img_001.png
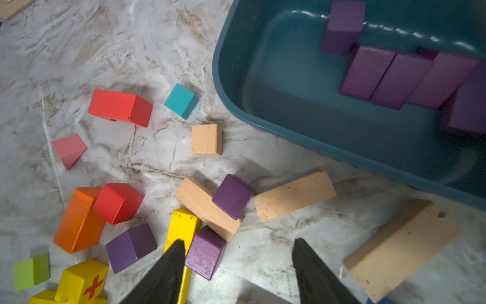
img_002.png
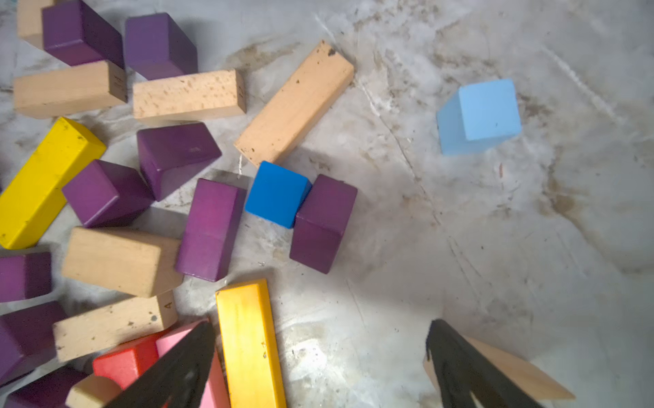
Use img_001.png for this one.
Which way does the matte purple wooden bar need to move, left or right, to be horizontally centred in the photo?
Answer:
Left.
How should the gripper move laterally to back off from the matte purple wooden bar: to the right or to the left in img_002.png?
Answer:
Right.
